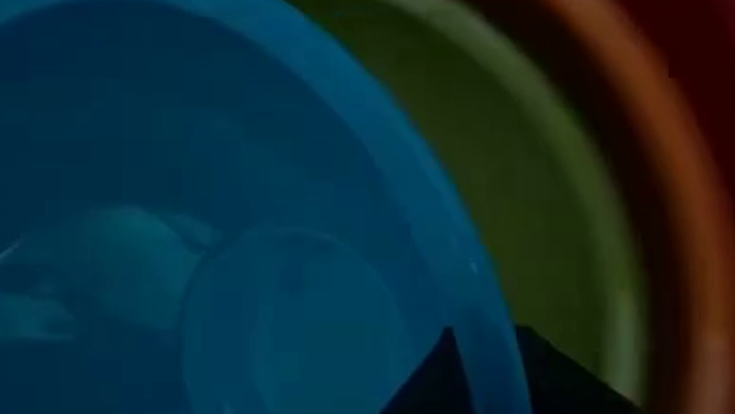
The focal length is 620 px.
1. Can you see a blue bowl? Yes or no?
Yes
